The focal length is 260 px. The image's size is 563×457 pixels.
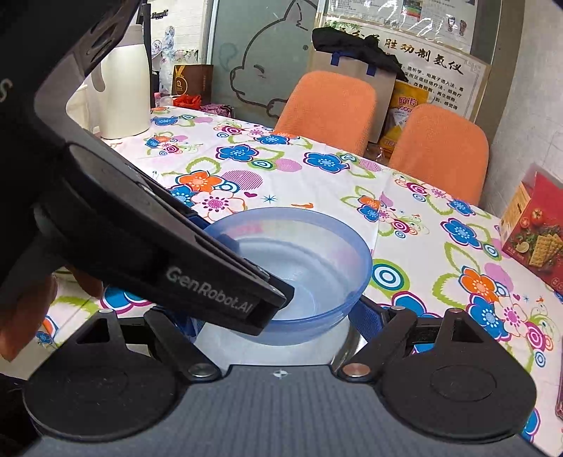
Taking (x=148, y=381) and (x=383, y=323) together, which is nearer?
(x=148, y=381)

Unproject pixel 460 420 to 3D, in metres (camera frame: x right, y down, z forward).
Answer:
(0.035, 0.038, 0.032)

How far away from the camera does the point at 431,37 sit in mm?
886

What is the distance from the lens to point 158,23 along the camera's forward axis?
156.0cm

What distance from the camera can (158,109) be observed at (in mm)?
671

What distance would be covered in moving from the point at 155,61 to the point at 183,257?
2.530m

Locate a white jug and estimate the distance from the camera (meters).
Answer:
(123, 91), 0.417 meters

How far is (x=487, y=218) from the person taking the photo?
1.412ft

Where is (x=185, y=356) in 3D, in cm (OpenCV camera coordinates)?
(-2.5, 3.4, 6.1)

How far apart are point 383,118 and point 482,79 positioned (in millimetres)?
622

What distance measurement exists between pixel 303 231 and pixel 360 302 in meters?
0.060

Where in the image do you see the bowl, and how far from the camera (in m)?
(310, 253), 0.161 m

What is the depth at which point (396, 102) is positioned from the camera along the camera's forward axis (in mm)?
1092

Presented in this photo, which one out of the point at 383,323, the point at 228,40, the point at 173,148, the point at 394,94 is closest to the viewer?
the point at 383,323

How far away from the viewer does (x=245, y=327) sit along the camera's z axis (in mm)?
85

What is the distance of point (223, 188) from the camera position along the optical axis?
0.363 m

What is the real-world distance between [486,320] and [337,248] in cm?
24.2

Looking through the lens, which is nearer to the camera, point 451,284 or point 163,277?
point 163,277

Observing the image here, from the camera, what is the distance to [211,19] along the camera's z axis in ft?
4.519
